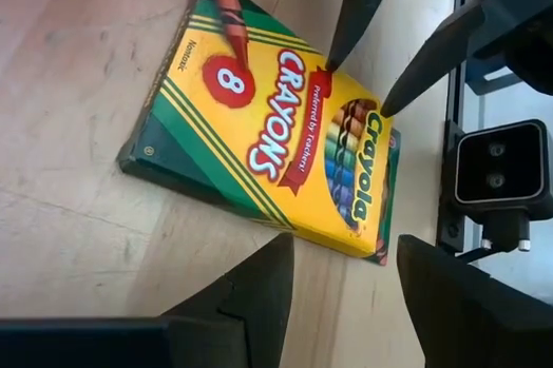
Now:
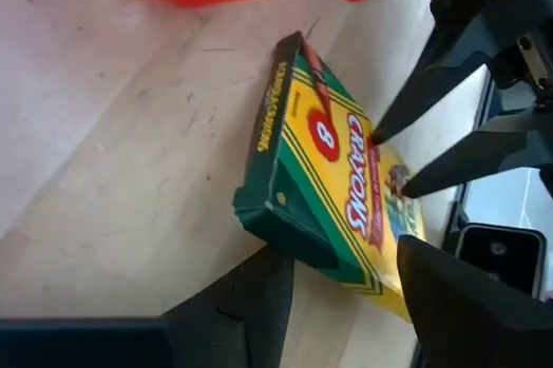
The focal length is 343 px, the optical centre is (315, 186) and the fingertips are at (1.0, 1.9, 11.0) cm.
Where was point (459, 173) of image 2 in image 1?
[426, 74]
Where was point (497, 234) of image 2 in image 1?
[494, 136]
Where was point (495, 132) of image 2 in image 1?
[455, 21]
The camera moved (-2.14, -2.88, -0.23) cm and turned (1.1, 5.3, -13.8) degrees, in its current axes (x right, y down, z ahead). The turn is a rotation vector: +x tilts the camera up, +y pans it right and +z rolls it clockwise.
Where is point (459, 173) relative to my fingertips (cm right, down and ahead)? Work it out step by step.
In image 1: (426, 74)
Lens distortion: small
With the camera's turn undone = (426, 74) rotated by (-1.1, -5.3, 13.8) degrees = (413, 109)
Disparity in y = 109 - 173 = -64 px
Pixels from centre = 109 - 186 = -77 px
Depth = (focal length × move down - pixels from centre × move ahead) / disparity = (343 × (-2.88) - (-77) × (-0.23)) / (-64) = (-987.84 - 17.71) / (-64) = -1005.55 / (-64) = 15.7 cm
Right of the camera = (x - centre x) × depth / focal length = (459 - 315) × 15.7 / 343 = 6.6 cm
Down from the camera = (y - centre y) × depth / focal length = (173 - 186) × 15.7 / 343 = -0.6 cm
From the fingertips = (right, down, depth) - fingertips = (6.6, -0.6, 15.7) - (1.0, 1.9, 11.0) = (5.6, -2.5, 4.7) cm
Would closing now pinch that exact spot? no
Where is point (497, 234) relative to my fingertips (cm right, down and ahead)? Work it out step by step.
In image 1: (494, 136)
Lens distortion: small
With the camera's turn undone = (494, 136) rotated by (-1.1, -5.3, 13.8) degrees = (461, 183)
Disparity in y = 183 - 234 = -51 px
Pixels from centre = 183 - 186 = -3 px
Depth = (focal length × move down - pixels from centre × move ahead) / disparity = (343 × (-2.88) - (-3) × (-0.23)) / (-51) = (-987.84 - 0.69) / (-51) = -988.53 / (-51) = 19.4 cm
Right of the camera = (x - centre x) × depth / focal length = (497 - 315) × 19.4 / 343 = 10.3 cm
Down from the camera = (y - centre y) × depth / focal length = (234 - 186) × 19.4 / 343 = 2.7 cm
From the fingertips = (right, down, depth) - fingertips = (10.3, 2.7, 19.4) - (1.0, 1.9, 11.0) = (9.3, 0.8, 8.4) cm
Would closing now pinch that exact spot? no
